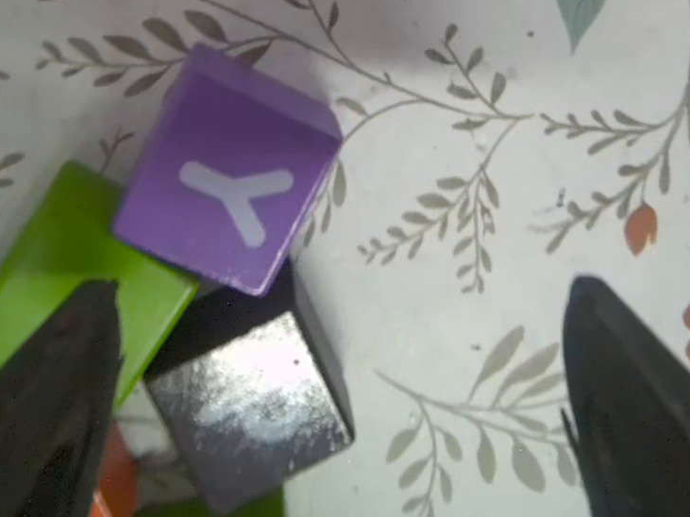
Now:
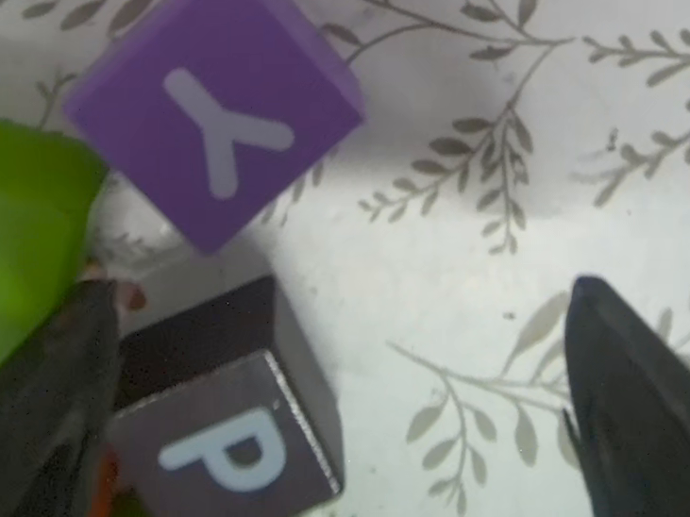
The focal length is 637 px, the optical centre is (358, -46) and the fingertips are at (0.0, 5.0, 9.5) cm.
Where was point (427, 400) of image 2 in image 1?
[405, 423]
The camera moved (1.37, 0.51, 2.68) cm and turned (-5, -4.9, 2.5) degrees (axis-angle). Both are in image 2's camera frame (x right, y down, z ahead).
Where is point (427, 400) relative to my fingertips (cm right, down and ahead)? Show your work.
Match in image 1: (405, 423)
Lens distortion: small
Corrected for the turn = (405, 423) rotated by (5, 4.9, -2.5) degrees = (474, 343)
Shift in y = 343 - 400 = -57 px
Pixels from centre = 343 - (-46) = 389 px
Depth = (focal length × move down - pixels from centre × move ahead) / shift = (637 × 0.51 - 389 × 2.68) / (-57) = (324.87 - 1042.52) / (-57) = -717.65 / (-57) = 12.6 cm
Right of the camera ≈ 1.4 cm
Down from the camera ≈ 8.3 cm
Offset = (right, down, depth) - fingertips = (1.4, 8.3, 12.6) - (0.0, 5.0, 9.5) = (1.4, 3.3, 3.1) cm
Between the fingers? no
